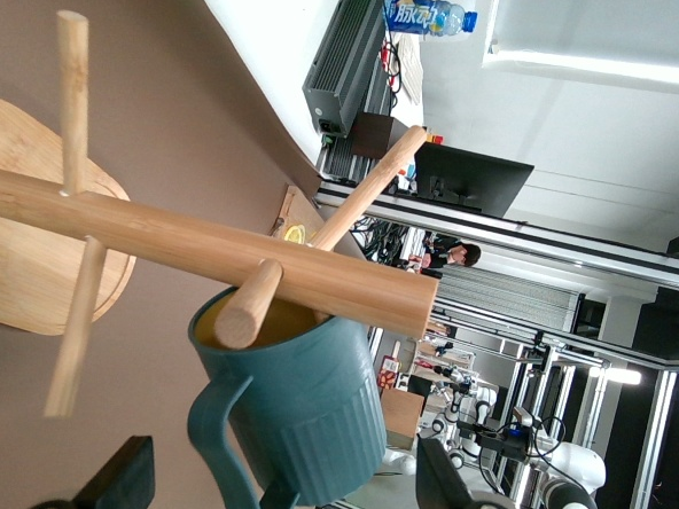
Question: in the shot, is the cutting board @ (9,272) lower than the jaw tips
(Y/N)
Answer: N.

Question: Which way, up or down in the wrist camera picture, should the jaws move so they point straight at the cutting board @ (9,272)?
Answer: Up.

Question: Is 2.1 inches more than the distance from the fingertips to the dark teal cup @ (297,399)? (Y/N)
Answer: Y.

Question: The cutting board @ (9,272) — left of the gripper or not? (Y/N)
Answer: Y.

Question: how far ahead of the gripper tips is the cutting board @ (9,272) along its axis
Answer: 5.9 inches.

